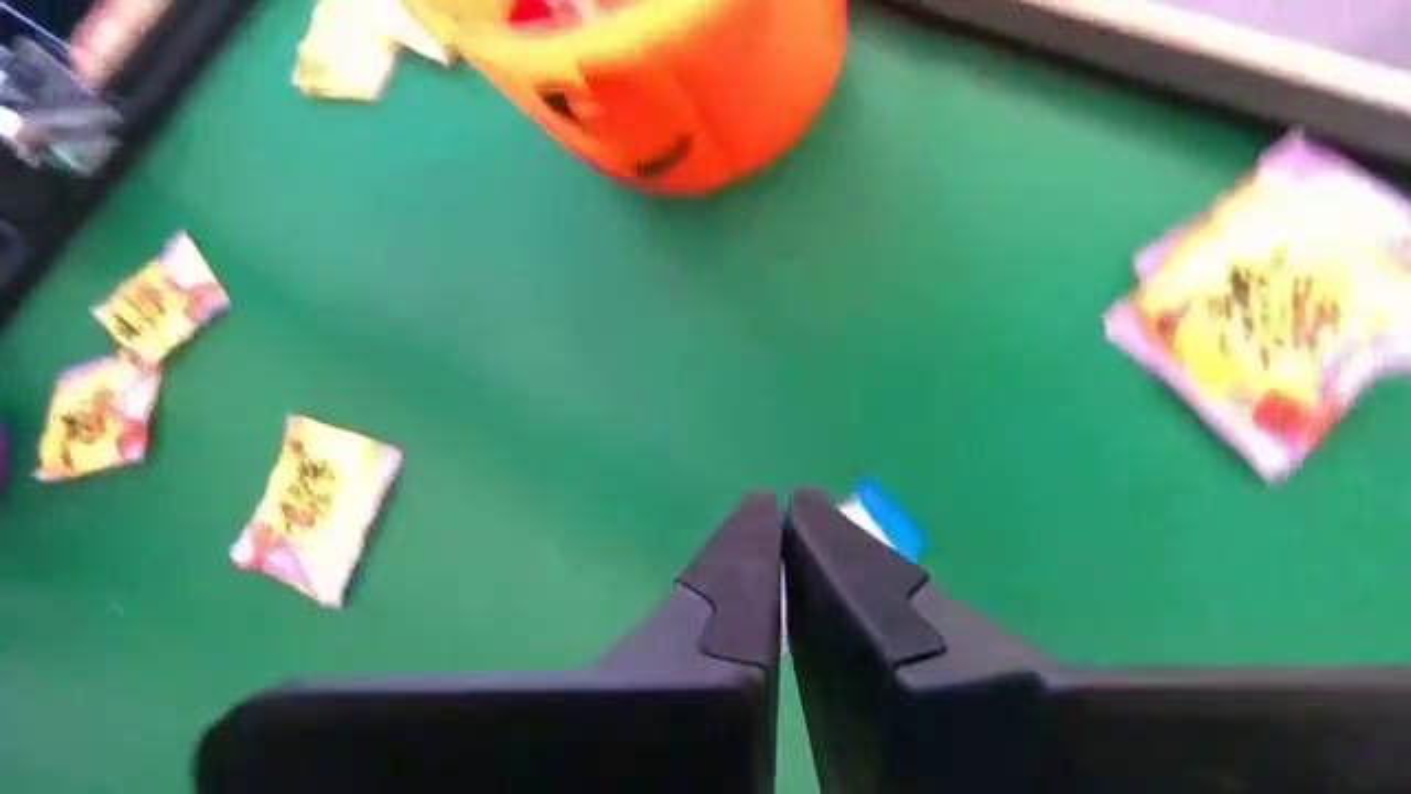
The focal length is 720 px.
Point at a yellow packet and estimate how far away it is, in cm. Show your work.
Location: (300, 541)
Endpoints: (284, 582), (348, 431)
Size in the image = √((348 - 284)² + (582 - 431)²) = 164 px
Physical size ≈ 8.3 cm
Distance = focal length × physical size / size in the image = 720 × 8.3 / 164 = 36.4 cm
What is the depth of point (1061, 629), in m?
0.26
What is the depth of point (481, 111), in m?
0.43
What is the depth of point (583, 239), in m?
0.38
